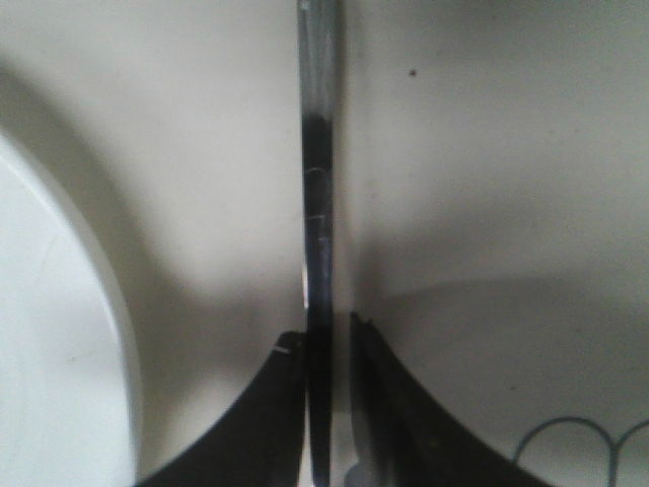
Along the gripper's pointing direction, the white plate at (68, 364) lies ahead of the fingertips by 10mm.
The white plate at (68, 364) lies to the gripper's left.
